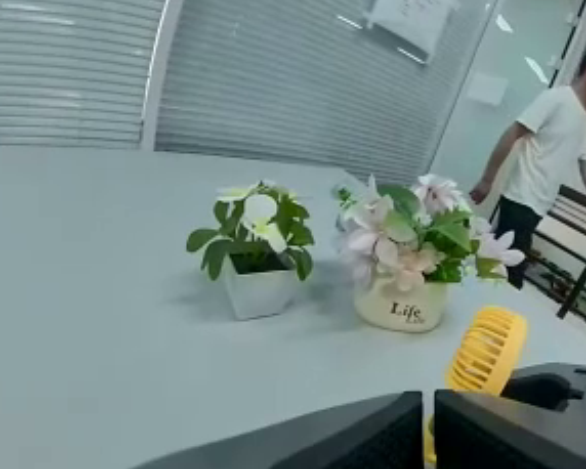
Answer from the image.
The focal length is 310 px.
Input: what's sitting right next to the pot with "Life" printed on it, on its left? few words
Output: a white square pot with a leafy plant
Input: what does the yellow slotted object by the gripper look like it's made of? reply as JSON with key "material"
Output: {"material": "plastic"}
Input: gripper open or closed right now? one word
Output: closed
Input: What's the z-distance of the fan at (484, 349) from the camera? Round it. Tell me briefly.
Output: About 17cm.
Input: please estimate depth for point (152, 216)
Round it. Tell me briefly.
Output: The depth is 53cm.
